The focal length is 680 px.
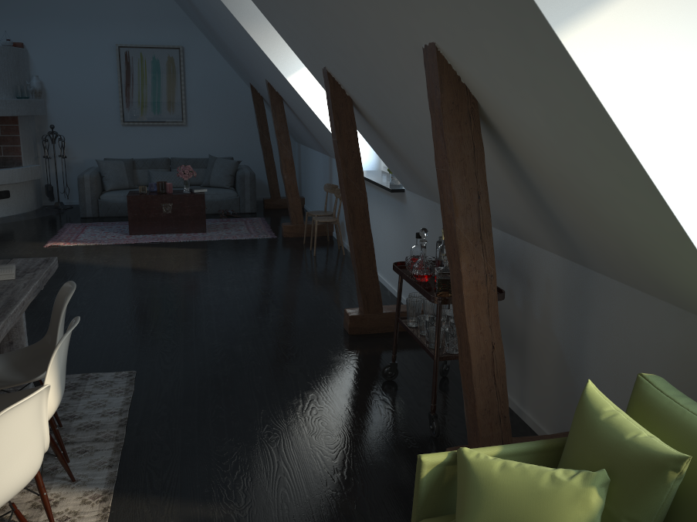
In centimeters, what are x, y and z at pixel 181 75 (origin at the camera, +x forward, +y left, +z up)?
(1055, 258, 286)

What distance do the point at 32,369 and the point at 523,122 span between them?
2474 millimetres

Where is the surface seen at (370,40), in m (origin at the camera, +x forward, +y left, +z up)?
(3.15, -0.10, 1.02)

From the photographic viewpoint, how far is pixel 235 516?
281cm

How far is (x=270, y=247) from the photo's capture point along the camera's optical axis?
7788 millimetres

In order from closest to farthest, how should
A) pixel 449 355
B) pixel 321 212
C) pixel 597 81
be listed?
pixel 597 81, pixel 449 355, pixel 321 212

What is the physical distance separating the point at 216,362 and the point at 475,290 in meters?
2.22

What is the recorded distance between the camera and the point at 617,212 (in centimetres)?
224

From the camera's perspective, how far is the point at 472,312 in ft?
9.07

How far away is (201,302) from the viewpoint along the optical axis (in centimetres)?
569

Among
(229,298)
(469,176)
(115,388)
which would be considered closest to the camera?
(469,176)

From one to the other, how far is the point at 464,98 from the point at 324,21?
1.36 meters

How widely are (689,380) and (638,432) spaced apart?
62 centimetres

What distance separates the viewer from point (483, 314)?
2.77 m

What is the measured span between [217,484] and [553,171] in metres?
1.95

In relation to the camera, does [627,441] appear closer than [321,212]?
Yes

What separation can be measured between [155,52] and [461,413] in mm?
8555

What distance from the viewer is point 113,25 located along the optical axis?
10.2 meters

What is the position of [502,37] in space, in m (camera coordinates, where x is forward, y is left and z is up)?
(1.99, -0.45, 0.65)

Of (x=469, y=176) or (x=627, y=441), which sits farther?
(x=469, y=176)

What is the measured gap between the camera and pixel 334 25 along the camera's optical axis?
11.4 ft

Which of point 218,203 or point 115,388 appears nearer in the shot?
point 115,388

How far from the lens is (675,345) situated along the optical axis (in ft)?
8.04
